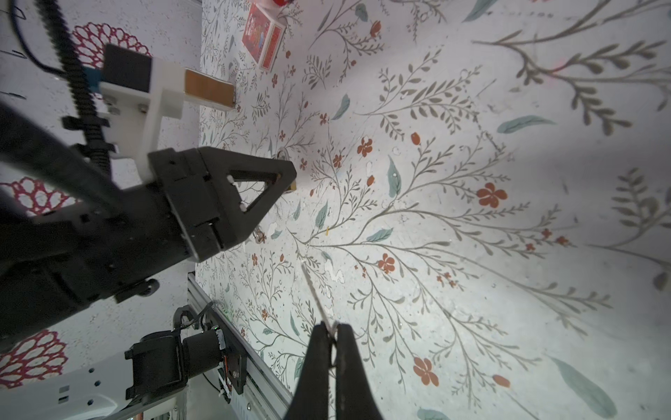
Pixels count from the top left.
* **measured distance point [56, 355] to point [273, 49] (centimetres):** 77
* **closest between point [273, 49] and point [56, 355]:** point [273, 49]
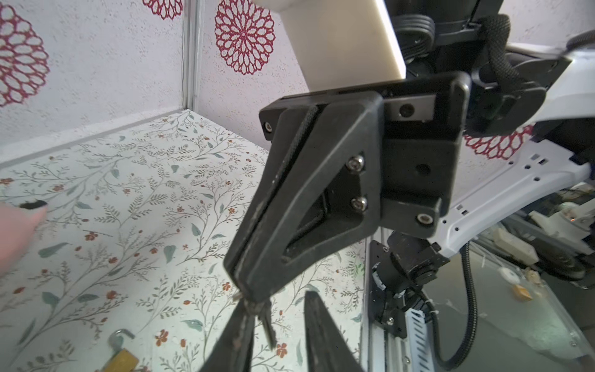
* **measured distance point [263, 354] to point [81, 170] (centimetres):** 49
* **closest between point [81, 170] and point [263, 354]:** point [263, 354]
